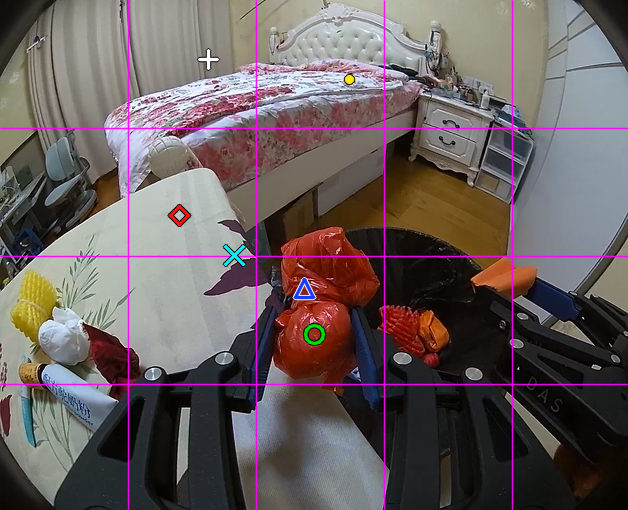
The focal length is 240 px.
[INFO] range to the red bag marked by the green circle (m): 0.10
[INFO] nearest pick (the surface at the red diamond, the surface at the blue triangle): surface at the blue triangle
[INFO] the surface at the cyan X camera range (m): 0.19
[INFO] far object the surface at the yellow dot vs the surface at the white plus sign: surface at the white plus sign
